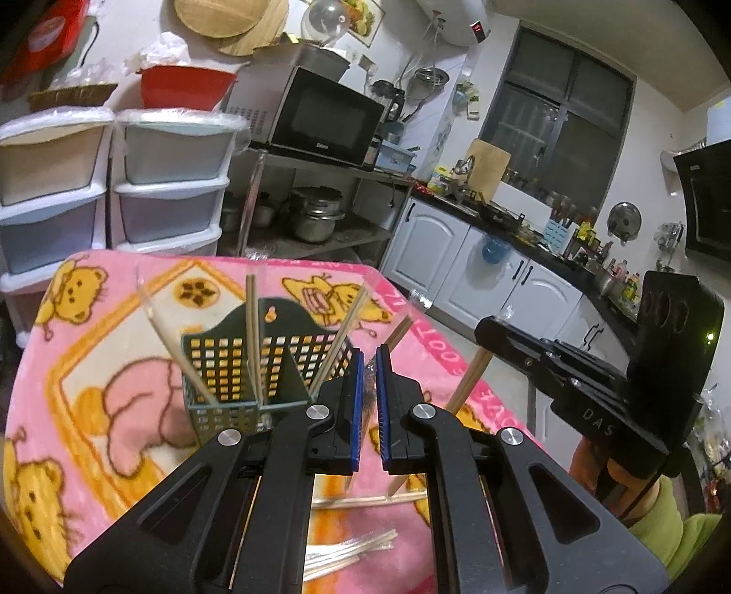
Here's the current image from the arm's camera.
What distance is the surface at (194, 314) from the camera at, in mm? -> 400 millimeters or so.
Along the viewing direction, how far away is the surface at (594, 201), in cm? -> Close to 158.2 centimeters.
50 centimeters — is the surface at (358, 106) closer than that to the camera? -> No.
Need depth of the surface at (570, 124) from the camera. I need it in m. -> 1.528 meters.
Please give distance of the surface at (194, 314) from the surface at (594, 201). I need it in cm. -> Approximately 251.2 centimeters.
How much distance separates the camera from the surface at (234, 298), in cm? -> It's about 47.1 centimeters away.
